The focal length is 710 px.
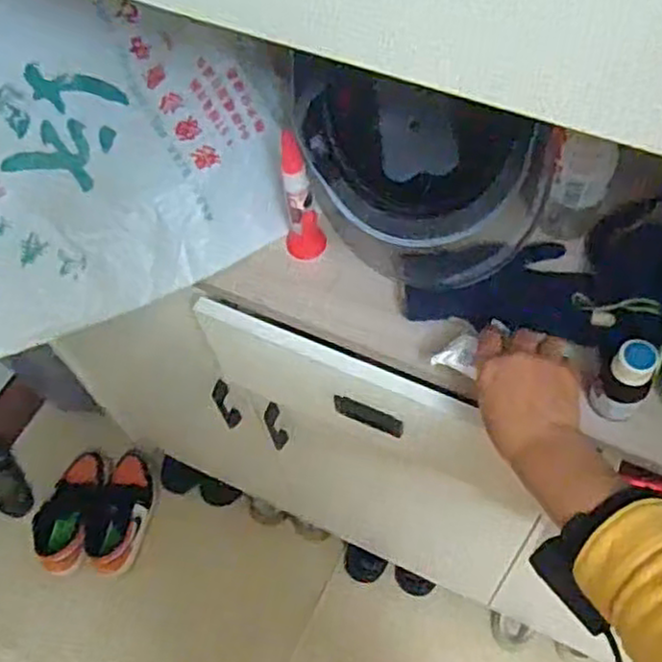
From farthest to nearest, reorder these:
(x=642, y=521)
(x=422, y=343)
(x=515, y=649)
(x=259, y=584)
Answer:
(x=259, y=584) → (x=515, y=649) → (x=422, y=343) → (x=642, y=521)

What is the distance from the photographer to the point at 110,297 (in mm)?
648

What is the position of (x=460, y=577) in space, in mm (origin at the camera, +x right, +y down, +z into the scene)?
(263, 499, 1385)

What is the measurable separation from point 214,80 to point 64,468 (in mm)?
1120

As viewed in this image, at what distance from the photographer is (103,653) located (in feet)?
4.63

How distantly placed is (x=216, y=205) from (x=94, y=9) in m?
0.21

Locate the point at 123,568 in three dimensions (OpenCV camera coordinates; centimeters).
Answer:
(-43.1, 50.1, 148.2)

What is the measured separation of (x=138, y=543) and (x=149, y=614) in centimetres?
14.7

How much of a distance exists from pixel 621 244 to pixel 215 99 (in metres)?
0.41

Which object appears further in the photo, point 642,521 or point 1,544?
point 1,544

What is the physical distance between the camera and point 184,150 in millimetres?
675

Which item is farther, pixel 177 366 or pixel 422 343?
pixel 177 366

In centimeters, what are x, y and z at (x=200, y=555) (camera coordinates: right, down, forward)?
(-27.3, 47.9, 148.8)

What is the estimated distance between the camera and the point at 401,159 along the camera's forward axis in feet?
2.36

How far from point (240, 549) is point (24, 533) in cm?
45.4

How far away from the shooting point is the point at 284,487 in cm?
150.1

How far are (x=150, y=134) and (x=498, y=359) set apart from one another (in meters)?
0.38

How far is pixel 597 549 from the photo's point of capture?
1.411 ft

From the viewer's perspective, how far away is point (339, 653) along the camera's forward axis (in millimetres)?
1348

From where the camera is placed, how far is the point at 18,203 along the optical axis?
24.98 inches

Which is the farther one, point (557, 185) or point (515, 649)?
point (515, 649)

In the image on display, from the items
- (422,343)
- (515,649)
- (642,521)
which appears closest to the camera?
(642,521)

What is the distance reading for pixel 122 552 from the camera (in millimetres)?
1491
